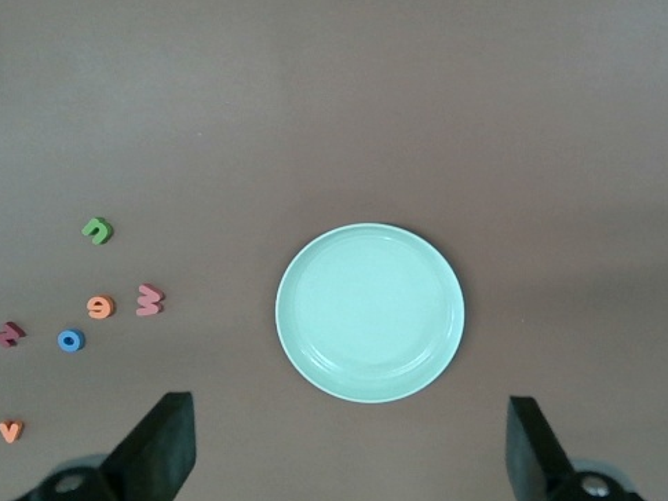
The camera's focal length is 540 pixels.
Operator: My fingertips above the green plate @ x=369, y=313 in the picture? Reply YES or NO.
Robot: NO.
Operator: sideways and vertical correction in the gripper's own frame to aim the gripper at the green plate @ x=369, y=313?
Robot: 0.3 inches left and 3.7 inches down.
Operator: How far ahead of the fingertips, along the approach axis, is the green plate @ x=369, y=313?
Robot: 15.9 inches.
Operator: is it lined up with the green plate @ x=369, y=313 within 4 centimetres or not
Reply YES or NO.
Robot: NO.
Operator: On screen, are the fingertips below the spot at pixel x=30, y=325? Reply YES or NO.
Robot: YES.
